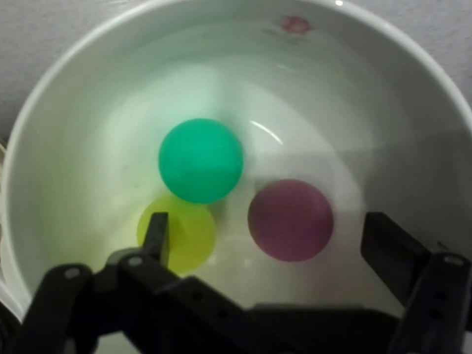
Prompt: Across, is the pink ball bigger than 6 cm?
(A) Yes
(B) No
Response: (B)

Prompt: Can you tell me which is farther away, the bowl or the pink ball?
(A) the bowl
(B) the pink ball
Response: (B)

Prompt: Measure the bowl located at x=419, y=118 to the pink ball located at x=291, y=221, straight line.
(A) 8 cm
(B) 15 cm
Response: (A)

